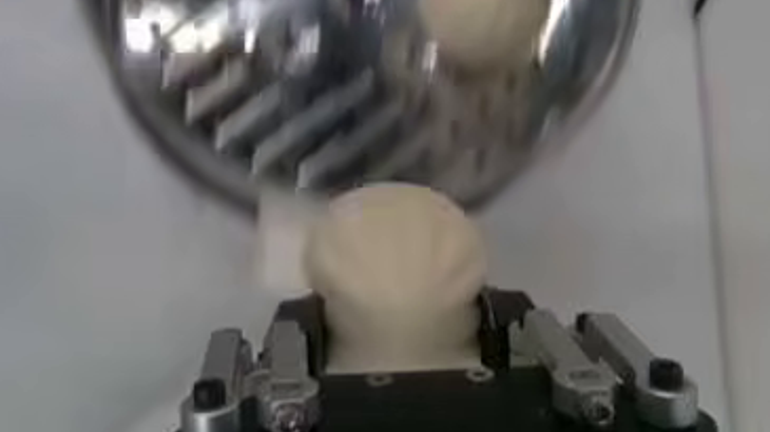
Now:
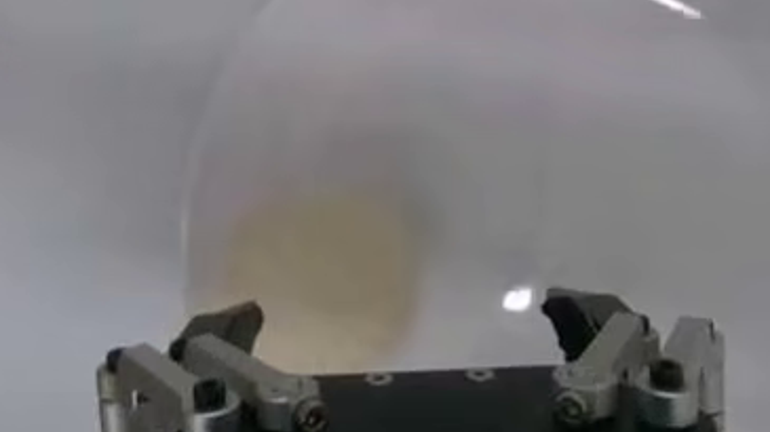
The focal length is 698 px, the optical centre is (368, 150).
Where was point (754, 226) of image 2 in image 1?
out of view
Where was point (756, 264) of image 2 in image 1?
out of view
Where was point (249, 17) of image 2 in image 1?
out of view
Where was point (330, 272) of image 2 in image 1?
out of view
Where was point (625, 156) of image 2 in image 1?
out of view
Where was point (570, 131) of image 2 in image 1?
out of view
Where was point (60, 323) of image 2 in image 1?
out of view
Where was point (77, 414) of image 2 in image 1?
out of view
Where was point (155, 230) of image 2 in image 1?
out of view
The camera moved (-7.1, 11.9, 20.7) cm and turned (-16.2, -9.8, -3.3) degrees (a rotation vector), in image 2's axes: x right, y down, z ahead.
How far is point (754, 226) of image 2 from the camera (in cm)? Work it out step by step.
Same point in image 1: out of view, so can't triangulate
Estimated depth ~ 30.9 cm
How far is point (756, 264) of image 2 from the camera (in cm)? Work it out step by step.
Same point in image 1: out of view, so can't triangulate
Estimated depth ~ 30.9 cm
